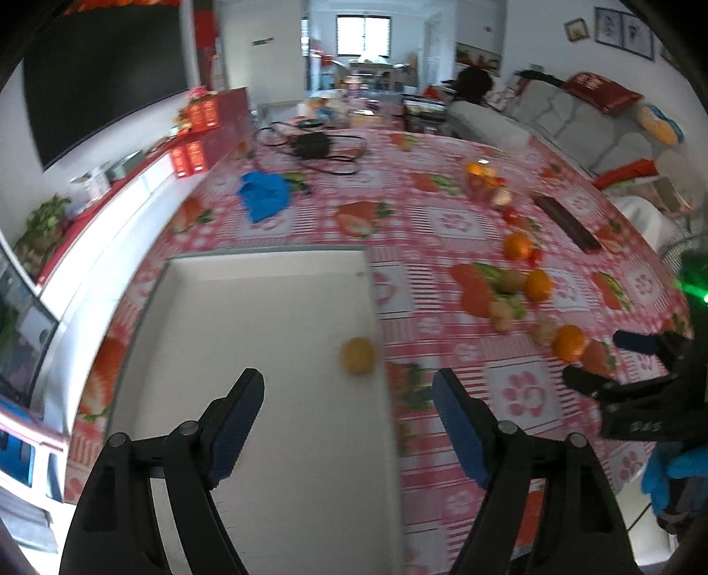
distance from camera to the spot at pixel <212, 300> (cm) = 24.5
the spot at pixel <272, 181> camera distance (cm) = 36.0
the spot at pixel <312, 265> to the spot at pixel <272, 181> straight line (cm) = 18.7
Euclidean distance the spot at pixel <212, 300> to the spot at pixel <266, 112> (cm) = 436.0
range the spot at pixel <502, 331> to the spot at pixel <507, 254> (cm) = 12.0
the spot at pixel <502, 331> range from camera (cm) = 22.6
